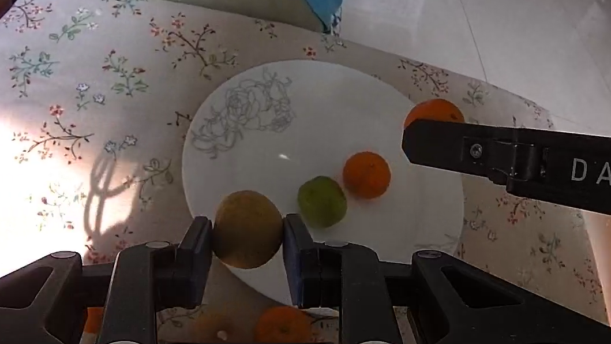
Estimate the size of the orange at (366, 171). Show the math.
True span ≈ 3.2 cm
Endpoints: (366, 152), (366, 199)
Span in pixels = 199 - 152 = 47 px
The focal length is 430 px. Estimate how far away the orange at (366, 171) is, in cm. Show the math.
Distance = focal length * true span / span in pixels = 430 * 3.2 / 47 = 29.3 cm
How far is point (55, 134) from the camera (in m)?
0.29
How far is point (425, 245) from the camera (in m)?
0.27
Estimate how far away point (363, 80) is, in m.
0.35
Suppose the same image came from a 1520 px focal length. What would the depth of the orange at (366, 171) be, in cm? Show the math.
Distance = focal length * true span / span in pixels = 1520 * 3.2 / 47 = 103.5 cm
